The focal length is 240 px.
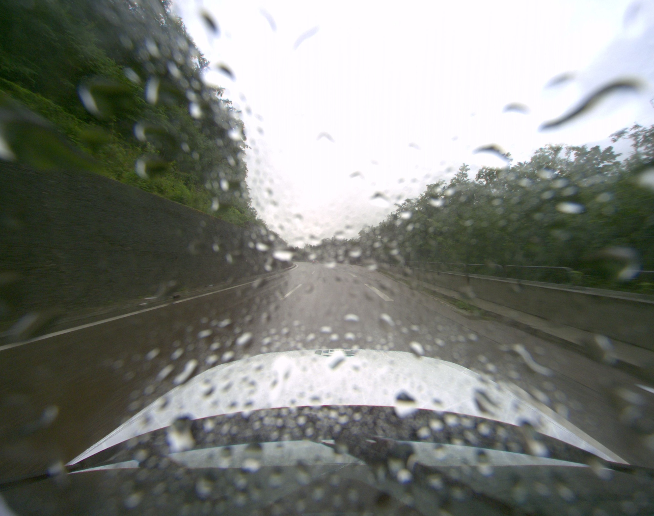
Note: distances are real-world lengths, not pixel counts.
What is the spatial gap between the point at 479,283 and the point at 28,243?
1305 cm

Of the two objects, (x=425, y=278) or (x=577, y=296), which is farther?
(x=425, y=278)

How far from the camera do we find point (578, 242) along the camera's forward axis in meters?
10.3

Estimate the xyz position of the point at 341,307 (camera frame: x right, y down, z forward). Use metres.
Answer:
(0.29, 1.53, 7.43)

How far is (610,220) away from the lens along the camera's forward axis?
7.93 metres

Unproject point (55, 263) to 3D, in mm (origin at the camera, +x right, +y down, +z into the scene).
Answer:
(-7919, 211, 7010)

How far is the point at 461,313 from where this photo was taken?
255 inches

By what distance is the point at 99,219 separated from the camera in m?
8.83

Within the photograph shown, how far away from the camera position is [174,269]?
1219cm

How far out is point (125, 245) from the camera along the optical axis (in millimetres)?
9603

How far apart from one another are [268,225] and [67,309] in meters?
33.1

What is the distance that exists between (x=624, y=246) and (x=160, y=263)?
17.6 metres

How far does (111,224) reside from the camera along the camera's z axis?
932 centimetres

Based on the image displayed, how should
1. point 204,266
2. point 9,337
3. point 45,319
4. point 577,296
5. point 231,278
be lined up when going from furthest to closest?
point 231,278
point 204,266
point 45,319
point 9,337
point 577,296

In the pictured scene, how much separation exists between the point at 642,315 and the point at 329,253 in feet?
232

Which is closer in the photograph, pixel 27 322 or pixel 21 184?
pixel 27 322

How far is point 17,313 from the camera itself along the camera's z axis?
19.4 ft

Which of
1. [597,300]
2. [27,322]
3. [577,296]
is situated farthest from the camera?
[27,322]

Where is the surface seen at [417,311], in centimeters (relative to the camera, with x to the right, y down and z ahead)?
(240, 151, 681)

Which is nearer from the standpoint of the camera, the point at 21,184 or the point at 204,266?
the point at 21,184

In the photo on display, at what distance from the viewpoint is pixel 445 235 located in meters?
28.1

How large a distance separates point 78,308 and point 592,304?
40.1ft

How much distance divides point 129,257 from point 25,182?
3.66m
